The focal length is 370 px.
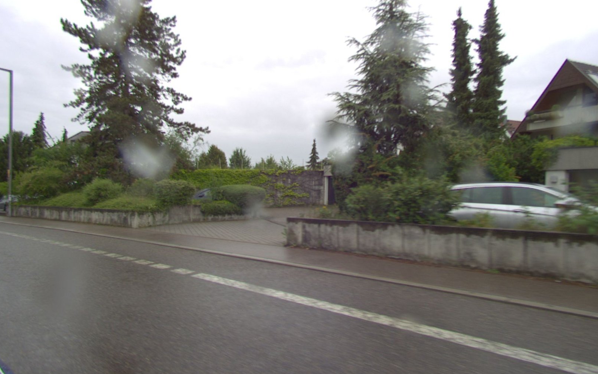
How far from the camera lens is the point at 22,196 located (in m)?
21.1

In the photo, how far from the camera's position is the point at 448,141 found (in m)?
15.8

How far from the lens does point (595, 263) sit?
515cm

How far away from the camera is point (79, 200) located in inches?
679

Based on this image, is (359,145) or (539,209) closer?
(539,209)

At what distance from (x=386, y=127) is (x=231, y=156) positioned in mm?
47361

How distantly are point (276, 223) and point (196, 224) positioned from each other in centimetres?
366

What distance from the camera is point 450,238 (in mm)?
6420

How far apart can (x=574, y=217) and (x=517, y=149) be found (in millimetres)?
13547

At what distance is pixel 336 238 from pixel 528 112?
2695 centimetres

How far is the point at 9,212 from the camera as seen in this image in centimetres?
2076

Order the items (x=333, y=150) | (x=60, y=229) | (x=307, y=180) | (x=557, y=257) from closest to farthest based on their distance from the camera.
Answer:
(x=557, y=257) < (x=60, y=229) < (x=307, y=180) < (x=333, y=150)

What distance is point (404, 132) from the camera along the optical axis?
15.3m

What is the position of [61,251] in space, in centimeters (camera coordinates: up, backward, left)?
(-157, -926, 599)

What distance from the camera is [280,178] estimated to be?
26.5m

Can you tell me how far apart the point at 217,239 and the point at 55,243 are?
4.80 m

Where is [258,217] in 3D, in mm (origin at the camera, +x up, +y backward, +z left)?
(-1492, -18618, 2058)

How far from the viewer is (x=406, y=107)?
1374 centimetres

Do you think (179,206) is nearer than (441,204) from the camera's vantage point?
No

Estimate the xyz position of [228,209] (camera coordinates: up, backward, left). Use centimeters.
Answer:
(-99, -1692, 321)

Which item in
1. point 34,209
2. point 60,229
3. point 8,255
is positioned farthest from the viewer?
point 34,209

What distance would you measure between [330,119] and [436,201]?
34.8 ft

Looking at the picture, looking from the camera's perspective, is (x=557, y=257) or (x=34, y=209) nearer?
(x=557, y=257)
